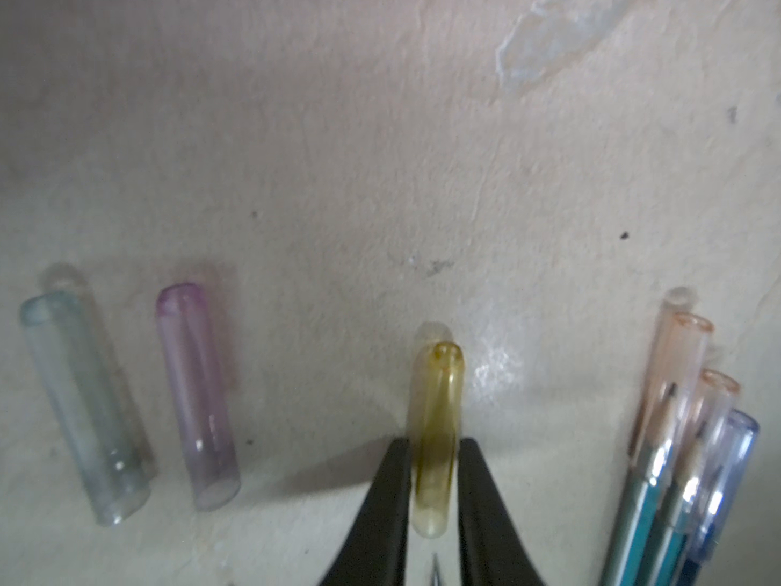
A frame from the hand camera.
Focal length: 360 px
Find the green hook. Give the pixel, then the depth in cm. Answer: There isn't a green hook in this view.
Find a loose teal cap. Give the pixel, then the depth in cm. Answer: <84, 409>, 8 centimetres
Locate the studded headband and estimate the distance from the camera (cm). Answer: I don't see the studded headband anywhere in the frame.
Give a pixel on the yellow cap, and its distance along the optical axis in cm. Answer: <435, 387>, 9 centimetres
